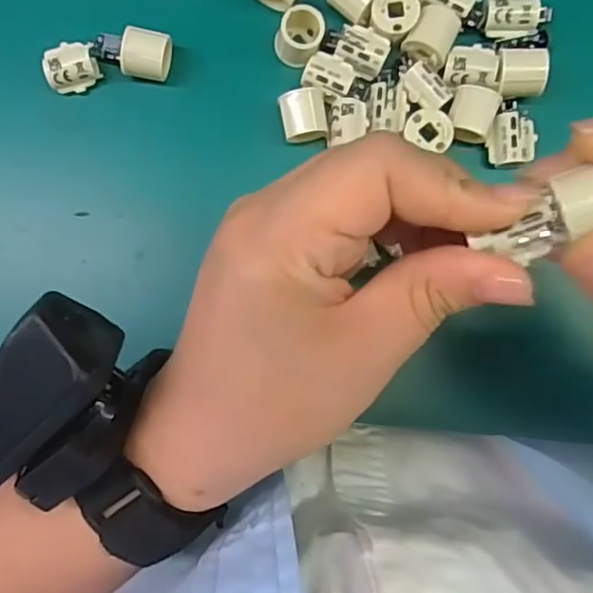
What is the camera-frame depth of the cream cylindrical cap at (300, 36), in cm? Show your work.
Edges: (311, 5), (287, 66)
Real size across the view ≈ 2.8 cm
Size in pixels = √((311 − 287)² + (66 − 5)²) = 66 px
Focal length ≈ 610 px
Depth = focal length × real size ÷ size in pixels = 610 × 2.8 ÷ 66 = 25.9 cm
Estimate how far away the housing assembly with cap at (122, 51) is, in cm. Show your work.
Edges: (42, 68), (172, 51)
Real size across the view ≈ 5.8 cm
Size in pixels = √((172 − 42)² + (68 − 51)²) = 131 px
Depth = focal length × real size ÷ size in pixels = 610 × 5.8 ÷ 131 = 27.0 cm
